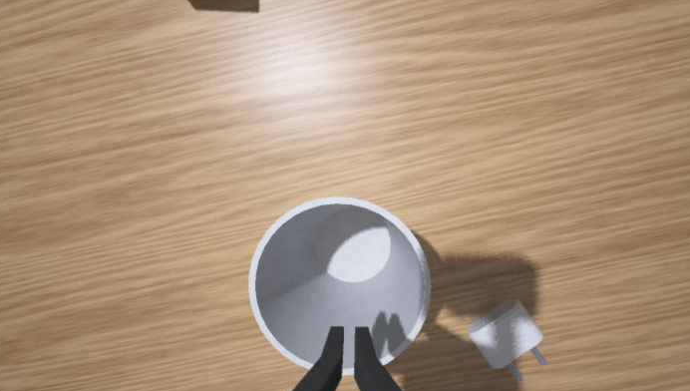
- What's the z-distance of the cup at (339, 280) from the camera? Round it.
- around 23 centimetres
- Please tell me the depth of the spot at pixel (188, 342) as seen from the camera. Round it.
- around 26 centimetres
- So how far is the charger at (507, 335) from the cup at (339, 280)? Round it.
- around 11 centimetres
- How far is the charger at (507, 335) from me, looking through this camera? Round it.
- around 22 centimetres
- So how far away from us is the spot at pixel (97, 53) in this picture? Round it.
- around 24 centimetres
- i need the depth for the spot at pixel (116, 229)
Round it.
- around 25 centimetres
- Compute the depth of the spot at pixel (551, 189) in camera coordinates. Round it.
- around 22 centimetres
